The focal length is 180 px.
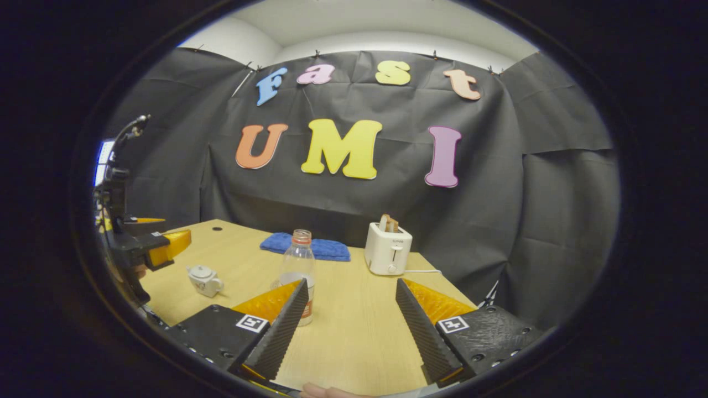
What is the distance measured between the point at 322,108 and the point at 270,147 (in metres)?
0.372

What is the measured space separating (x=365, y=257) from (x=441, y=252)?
340 mm

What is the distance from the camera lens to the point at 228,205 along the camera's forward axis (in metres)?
0.893

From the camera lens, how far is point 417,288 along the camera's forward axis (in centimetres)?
11.3

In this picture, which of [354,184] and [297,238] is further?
[354,184]

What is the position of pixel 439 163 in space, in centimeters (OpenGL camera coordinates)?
(34.5, 18.7, -65.3)

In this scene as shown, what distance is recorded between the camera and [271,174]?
833mm

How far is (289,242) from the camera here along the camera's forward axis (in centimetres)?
64.0

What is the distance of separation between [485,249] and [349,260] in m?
0.596

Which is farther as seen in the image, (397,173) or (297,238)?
(397,173)

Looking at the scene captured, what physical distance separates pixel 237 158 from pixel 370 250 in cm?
96.5

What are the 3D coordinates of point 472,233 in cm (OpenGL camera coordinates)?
(50.3, -14.7, -62.9)

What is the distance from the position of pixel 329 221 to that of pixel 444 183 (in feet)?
1.750

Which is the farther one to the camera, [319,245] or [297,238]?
[319,245]

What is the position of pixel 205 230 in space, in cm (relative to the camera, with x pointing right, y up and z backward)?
(-73.3, -14.9, -61.7)

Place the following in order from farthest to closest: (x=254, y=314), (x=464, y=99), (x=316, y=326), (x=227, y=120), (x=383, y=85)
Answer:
(x=227, y=120)
(x=383, y=85)
(x=464, y=99)
(x=316, y=326)
(x=254, y=314)

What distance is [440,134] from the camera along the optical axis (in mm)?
637

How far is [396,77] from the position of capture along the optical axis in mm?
709

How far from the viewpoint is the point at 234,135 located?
34.61 inches

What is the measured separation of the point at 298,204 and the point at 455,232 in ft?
2.379

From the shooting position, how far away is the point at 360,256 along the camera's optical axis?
69.7 centimetres

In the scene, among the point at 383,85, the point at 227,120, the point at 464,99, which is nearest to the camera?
the point at 464,99

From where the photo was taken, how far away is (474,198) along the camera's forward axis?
0.625 m
